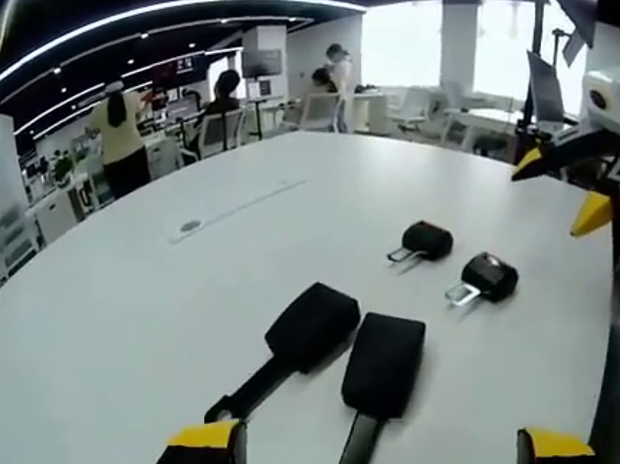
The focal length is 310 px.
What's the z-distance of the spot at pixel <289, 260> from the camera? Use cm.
36.6 cm
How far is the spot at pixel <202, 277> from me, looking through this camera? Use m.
0.365 m
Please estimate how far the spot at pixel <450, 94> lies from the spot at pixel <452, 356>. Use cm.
402.4 cm
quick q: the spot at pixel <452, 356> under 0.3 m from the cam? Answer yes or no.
yes
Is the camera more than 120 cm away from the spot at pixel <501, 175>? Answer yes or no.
no
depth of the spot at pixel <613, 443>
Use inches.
3.7 in
